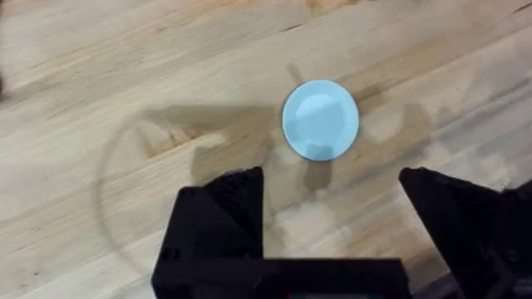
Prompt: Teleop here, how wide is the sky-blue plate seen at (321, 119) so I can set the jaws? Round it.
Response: 12 centimetres

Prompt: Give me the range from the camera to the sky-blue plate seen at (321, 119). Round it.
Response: 43 centimetres

